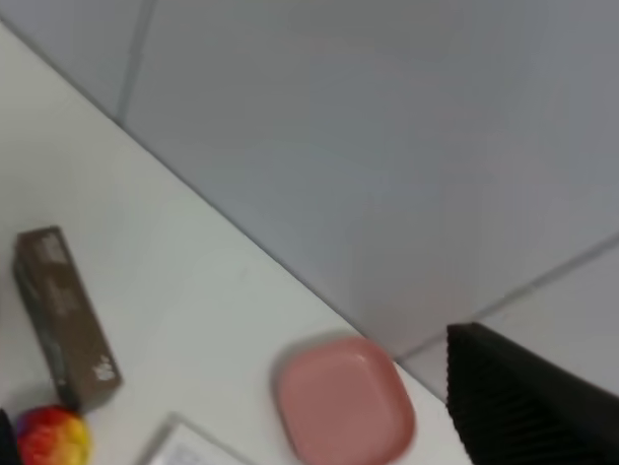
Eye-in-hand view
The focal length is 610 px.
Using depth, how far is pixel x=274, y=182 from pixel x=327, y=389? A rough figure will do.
I'd say 0.18 metres.
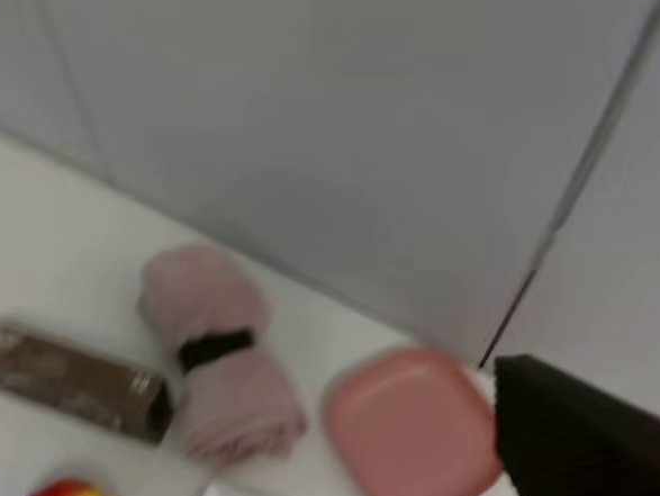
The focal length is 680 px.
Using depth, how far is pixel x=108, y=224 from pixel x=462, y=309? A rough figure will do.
I'd say 0.33 metres.
